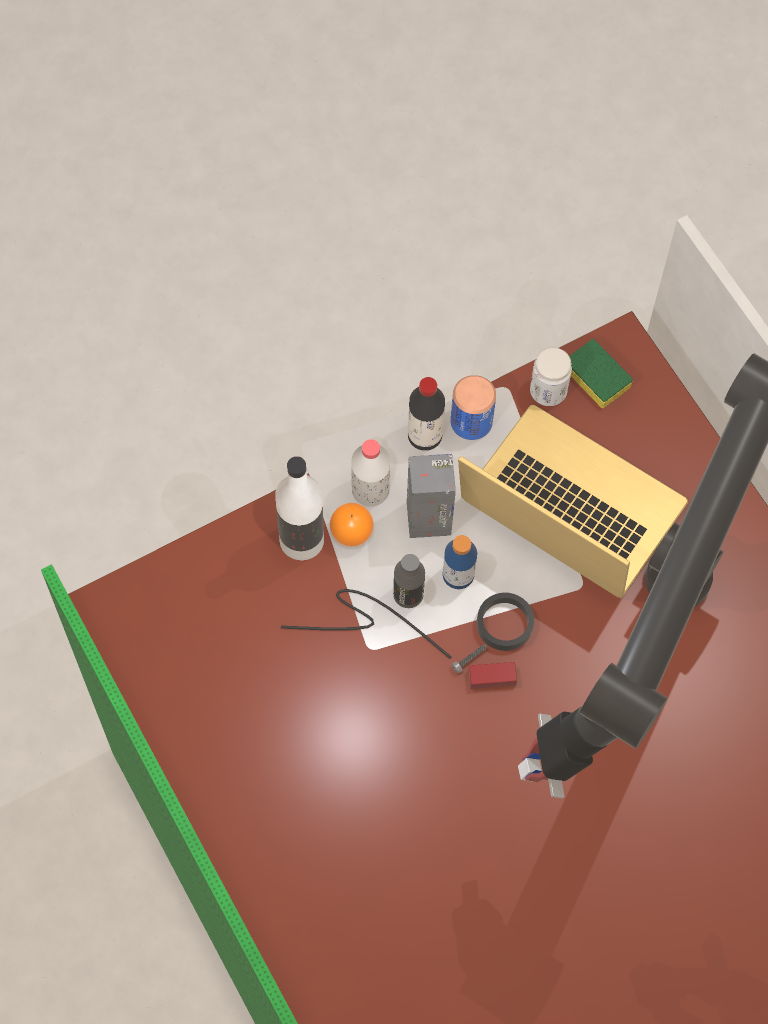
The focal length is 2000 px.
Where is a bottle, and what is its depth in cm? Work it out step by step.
Location: (426, 415)
Opposite edges: (409, 413), (443, 414)
Size in the image = √((443 − 409)² + (414 − 413)²) = 34 px
Real size ≈ 5.7 cm
Depth = focal length × real size ÷ size in the image = 2000 × 5.7 ÷ 34 = 335.3 cm
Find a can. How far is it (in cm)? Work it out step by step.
Location: (473, 407)
Opposite edges: (452, 405), (494, 409)
Size in the image = √((494 − 452)² + (409 − 405)²) = 42 px
Real size ≈ 7.1 cm
Depth = focal length × real size ÷ size in the image = 2000 × 7.1 ÷ 42 = 338.1 cm
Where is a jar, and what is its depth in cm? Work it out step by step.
Location: (551, 376)
Opposite edges: (532, 373), (569, 380)
Size in the image = √((569 − 532)² + (380 − 373)²) = 38 px
Real size ≈ 6.5 cm
Depth = focal length × real size ÷ size in the image = 2000 × 6.5 ÷ 38 = 342.1 cm
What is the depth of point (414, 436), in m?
3.453
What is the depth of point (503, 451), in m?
3.476
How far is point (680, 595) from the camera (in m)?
2.819
